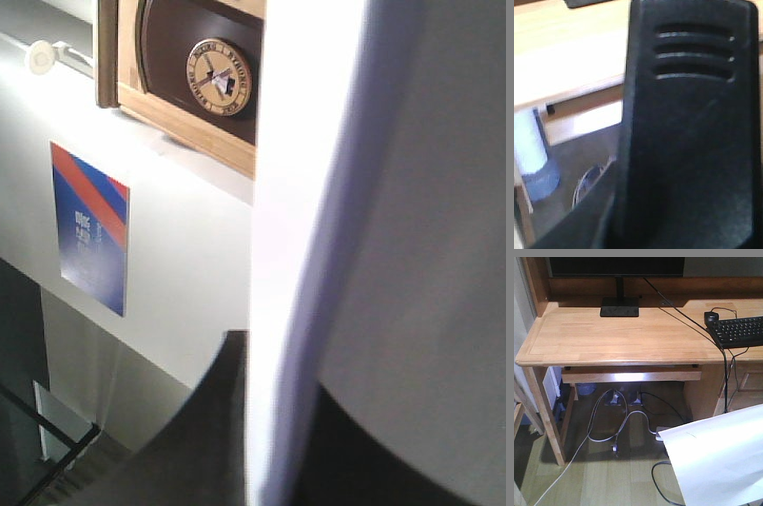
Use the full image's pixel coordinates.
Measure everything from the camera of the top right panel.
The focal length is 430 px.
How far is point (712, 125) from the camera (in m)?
0.101
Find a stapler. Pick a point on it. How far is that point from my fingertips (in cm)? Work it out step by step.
Where the fingertips would meet: pixel (684, 187), depth ≈ 12.0 cm
Stapler: pixel (691, 108), depth ≈ 10.2 cm
Ahead = object depth − fingertip depth = 10.2 − 12.0 = -1.8 cm
Right of the fingertips ≈ 0.2 cm
Down from the fingertips ≈ -2.3 cm
Distance = √(ahead² + right² + down²) = √((-1.8)² + 0.2² + (-2.3)²) = 2.9 cm
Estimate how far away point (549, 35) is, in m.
0.873
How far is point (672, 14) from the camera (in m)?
0.111
